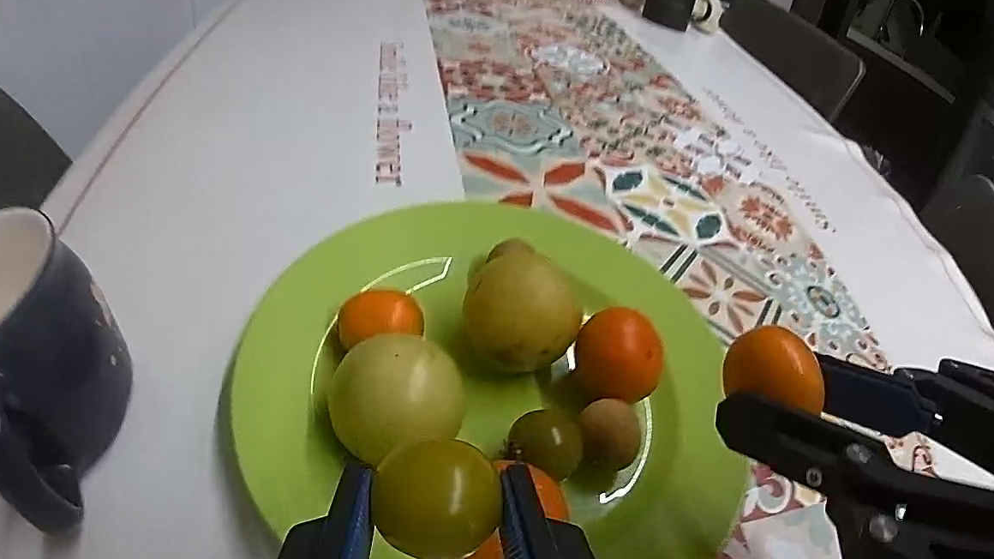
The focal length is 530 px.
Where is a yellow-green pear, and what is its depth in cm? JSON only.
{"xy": [521, 309], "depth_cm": 19.9}
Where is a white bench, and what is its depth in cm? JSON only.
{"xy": [235, 123], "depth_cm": 36.2}
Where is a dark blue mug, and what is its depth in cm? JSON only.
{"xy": [14, 355], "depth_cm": 13.0}
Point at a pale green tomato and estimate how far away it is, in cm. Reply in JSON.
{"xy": [394, 395], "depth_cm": 17.0}
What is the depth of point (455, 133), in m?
0.367
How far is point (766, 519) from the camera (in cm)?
19.5
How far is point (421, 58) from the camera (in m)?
0.464
